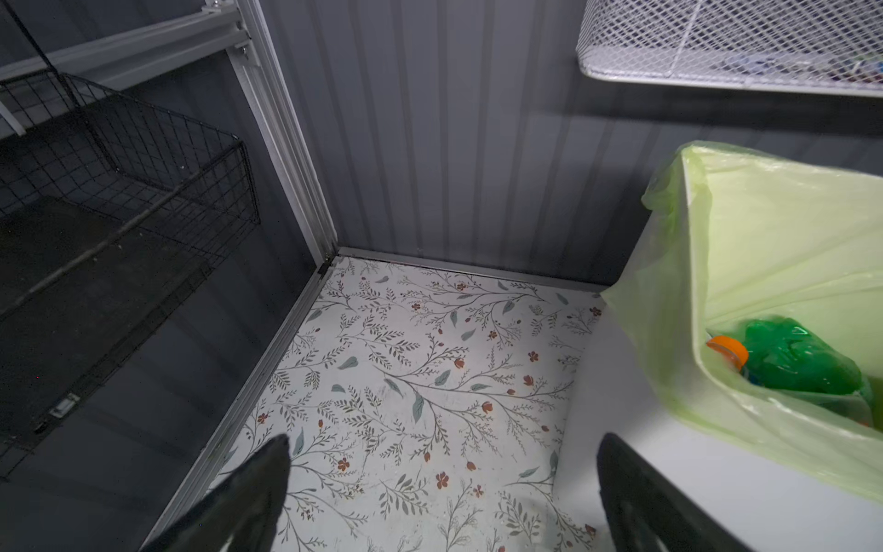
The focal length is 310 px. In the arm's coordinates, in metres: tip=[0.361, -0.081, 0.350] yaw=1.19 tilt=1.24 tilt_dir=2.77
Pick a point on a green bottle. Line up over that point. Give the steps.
Green bottle: pixel (798, 355)
Going straight down, the gripper lands: below the picture
Error right in the picture ≈ 0.316 m
Error up in the picture ≈ 0.114 m
Picture right, in the arm's axes = (cos(yaw), sin(yaw)) = (cos(1.19), sin(1.19)) = (0.372, 0.928)
Picture up, in the arm's axes = (-sin(yaw), cos(yaw)) = (-0.928, 0.372)
Move = error right * picture right + error up * picture up = 0.316 * (0.372, 0.928) + 0.114 * (-0.928, 0.372) = (0.012, 0.336) m
Target = tip + move = (0.361, -0.081) + (0.012, 0.336) = (0.373, 0.255) m
Length of the move = sqrt(0.012^2 + 0.336^2) = 0.336 m
Lined up before moving (within 0.02 m)? 0.336 >= 0.02, so no
